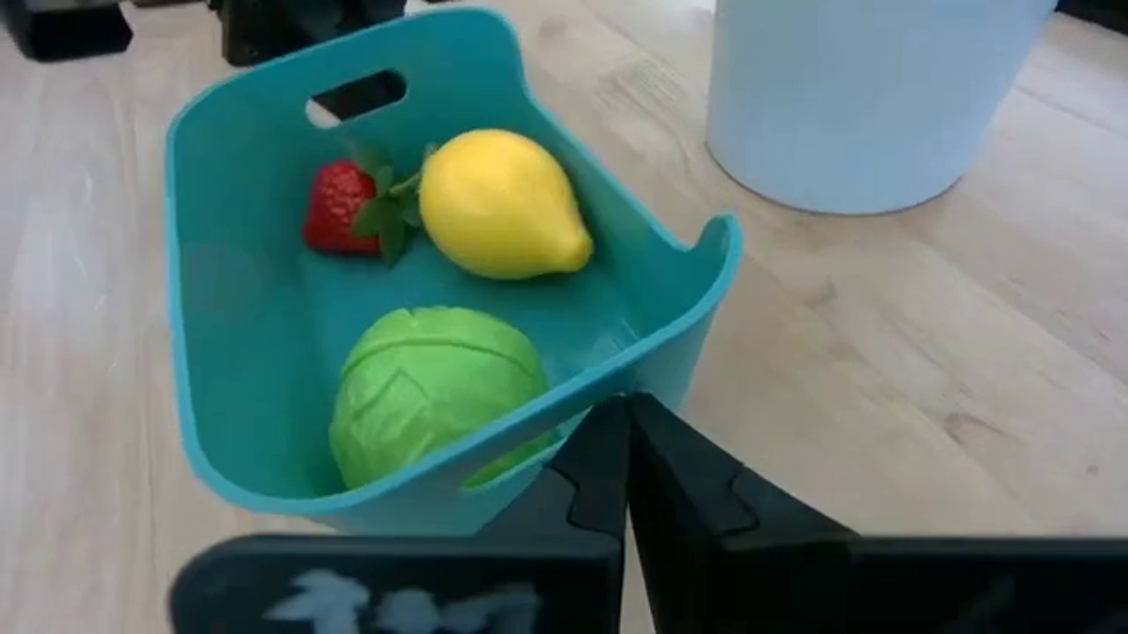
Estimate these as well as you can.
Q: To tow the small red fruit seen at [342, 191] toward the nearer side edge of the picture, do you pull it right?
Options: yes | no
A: no
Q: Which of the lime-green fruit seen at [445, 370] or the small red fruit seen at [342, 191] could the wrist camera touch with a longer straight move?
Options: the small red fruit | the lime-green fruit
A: the small red fruit
